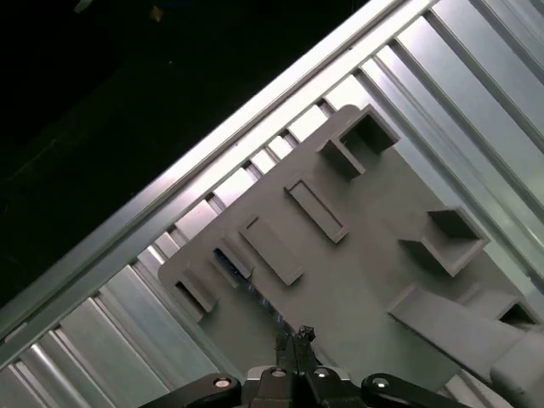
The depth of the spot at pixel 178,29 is 41.0 inches.
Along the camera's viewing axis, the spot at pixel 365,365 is 10.3 inches out.
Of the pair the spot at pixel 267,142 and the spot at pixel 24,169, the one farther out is the spot at pixel 24,169.
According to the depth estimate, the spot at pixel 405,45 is 11.0 inches from the camera.
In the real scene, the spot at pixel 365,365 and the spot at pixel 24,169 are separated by 43.9 inches, point to point.
